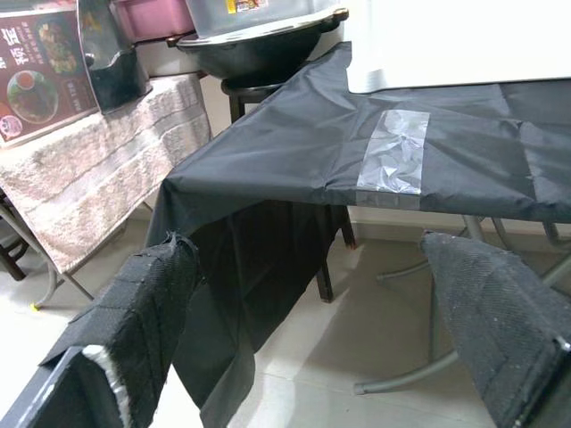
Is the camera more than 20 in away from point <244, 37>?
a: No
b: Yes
b: Yes

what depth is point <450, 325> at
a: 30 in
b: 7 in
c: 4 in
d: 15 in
c: 4 in

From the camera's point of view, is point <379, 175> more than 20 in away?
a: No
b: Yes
a: No

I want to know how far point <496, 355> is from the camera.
3 in.

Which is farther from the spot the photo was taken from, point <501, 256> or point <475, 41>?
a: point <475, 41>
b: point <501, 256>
a: point <475, 41>

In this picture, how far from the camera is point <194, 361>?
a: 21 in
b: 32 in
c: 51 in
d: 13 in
a: 21 in

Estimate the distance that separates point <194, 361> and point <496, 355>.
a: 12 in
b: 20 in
b: 20 in

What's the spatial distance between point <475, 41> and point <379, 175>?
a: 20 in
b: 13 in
b: 13 in

